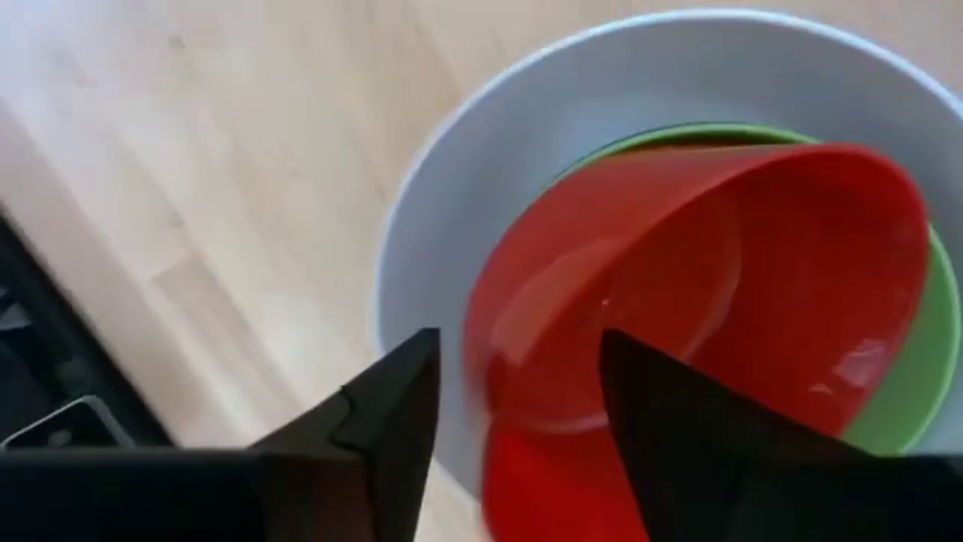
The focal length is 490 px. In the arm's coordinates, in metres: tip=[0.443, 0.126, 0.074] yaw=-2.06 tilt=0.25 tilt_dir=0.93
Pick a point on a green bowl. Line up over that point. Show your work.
Green bowl: pixel (918, 362)
Where the gripper would land: (561, 254)
Gap right in the picture ≈ 0.117 m
Gap up in the picture ≈ -0.025 m
Picture right, in the arm's axes = (cos(yaw), sin(yaw)) = (cos(-2.06), sin(-2.06)) = (-0.470, -0.883)
Picture up, in the arm's axes = (-sin(yaw), cos(yaw)) = (0.883, -0.470)
Move = gap right * picture right + gap up * picture up = 0.117 * (-0.470, -0.883) + (-0.025) * (0.883, -0.470) = (-0.077, -0.092) m
New position = tip + move = (0.443, 0.126) + (-0.077, -0.092) = (0.366, 0.034) m
Length of the move = sqrt((-0.077)^2 + (-0.092)^2) = 0.120 m
Lined up before moving (within 0.02 m)? 0.120 >= 0.02, so no
